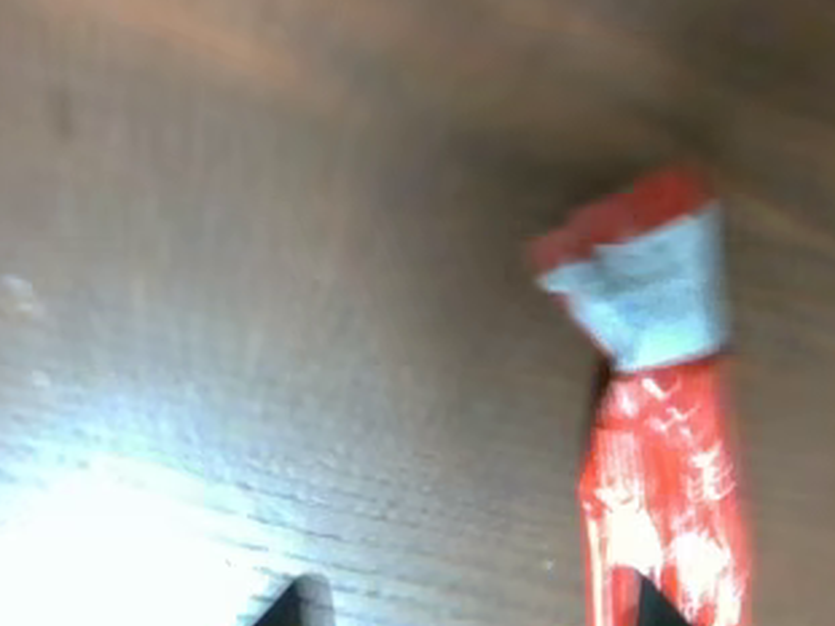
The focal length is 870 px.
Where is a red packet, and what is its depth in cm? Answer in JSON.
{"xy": [632, 261], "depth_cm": 17.9}
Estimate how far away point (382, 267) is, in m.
0.176
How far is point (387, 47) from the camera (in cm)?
17.3
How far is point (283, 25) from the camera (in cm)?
17.2
